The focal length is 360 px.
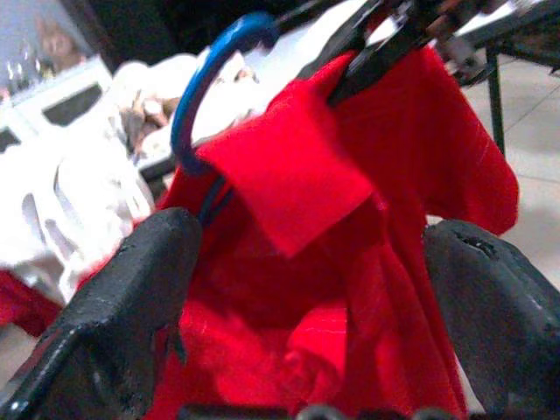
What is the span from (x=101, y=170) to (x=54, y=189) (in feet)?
0.191

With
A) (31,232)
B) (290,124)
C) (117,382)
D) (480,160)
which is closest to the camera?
(117,382)

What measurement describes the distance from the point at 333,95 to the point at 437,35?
0.209ft

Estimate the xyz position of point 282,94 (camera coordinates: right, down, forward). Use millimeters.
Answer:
(0, -62, 180)

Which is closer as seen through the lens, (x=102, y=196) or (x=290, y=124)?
(x=290, y=124)

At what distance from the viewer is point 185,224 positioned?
90mm

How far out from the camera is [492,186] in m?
0.295

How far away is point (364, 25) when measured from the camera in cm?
20.5

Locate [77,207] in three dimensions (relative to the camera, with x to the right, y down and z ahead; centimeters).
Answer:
(-25.4, -1.0, 43.5)

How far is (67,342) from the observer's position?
0.172 ft

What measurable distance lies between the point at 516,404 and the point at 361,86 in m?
0.177

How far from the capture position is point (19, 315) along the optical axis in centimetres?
53.4

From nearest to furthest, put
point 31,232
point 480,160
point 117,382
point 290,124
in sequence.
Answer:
point 117,382 < point 290,124 < point 480,160 < point 31,232

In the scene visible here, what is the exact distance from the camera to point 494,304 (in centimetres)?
6.8

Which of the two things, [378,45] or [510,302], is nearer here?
[510,302]

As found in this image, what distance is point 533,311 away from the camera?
0.197 ft

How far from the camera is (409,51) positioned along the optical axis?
0.198m

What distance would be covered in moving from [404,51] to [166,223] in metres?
0.173

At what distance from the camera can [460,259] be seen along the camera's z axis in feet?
0.265

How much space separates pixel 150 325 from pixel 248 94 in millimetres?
423

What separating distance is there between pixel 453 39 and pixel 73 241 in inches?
17.09

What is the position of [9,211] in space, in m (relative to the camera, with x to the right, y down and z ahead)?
(-0.321, -0.005, 0.412)

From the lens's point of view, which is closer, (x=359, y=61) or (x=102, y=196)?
(x=359, y=61)
